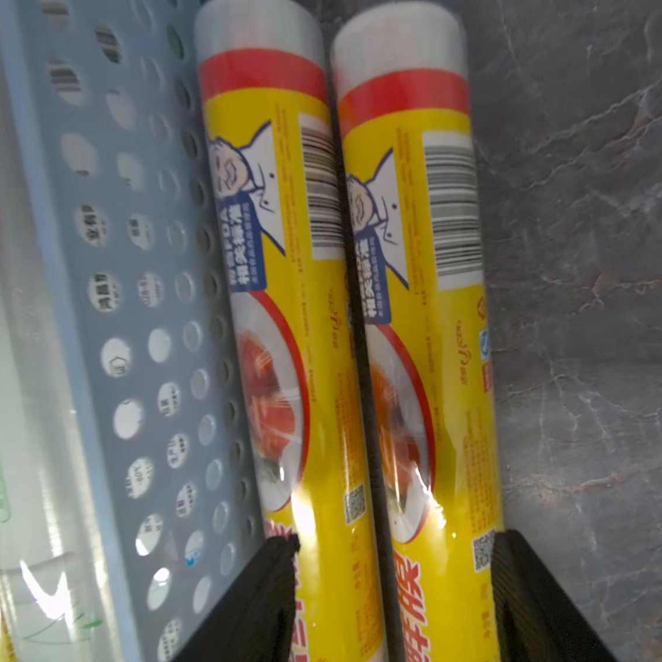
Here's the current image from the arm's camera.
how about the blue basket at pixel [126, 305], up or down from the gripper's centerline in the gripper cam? up
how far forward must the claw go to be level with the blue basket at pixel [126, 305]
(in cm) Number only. 2.9
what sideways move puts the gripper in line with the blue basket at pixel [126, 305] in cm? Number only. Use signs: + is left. 6.6
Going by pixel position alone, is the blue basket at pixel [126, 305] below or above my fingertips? above
